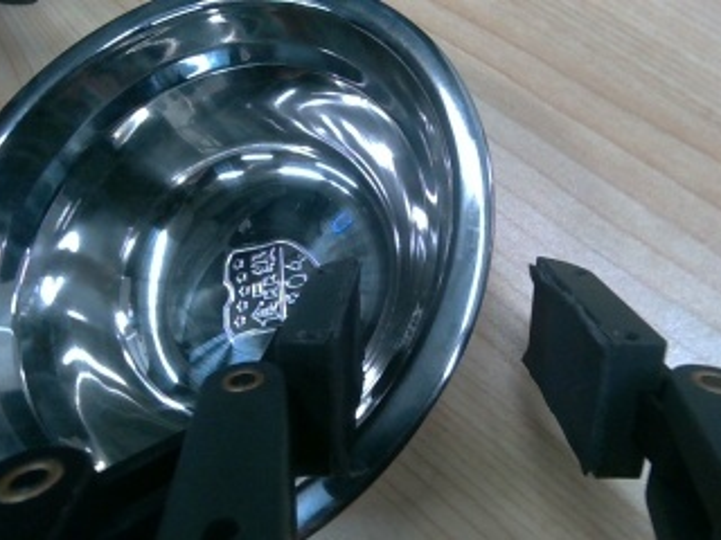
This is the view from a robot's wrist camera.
[request] which is nearer, the spot at pixel [424, 25] or the spot at pixel [625, 82]
[reply] The spot at pixel [625, 82].
[request] Looking at this photo, is the spot at pixel [692, 226] farther from the camera than the spot at pixel [503, 176]?
[reply] No.
[request] Say the depth of the spot at pixel [458, 82].
[reply] 9.3 centimeters.
